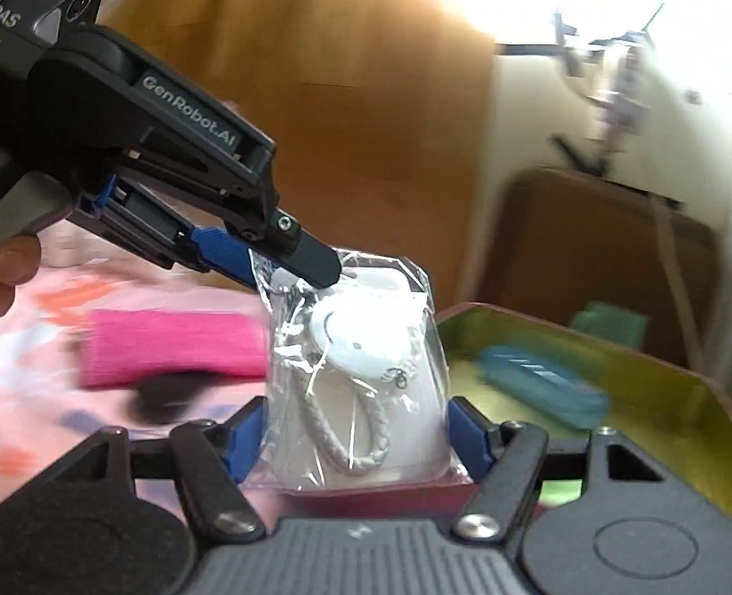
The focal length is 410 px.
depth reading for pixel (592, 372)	39 centimetres
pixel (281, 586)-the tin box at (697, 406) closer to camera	pixel (281, 586)
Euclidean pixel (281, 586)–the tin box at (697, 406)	45 centimetres
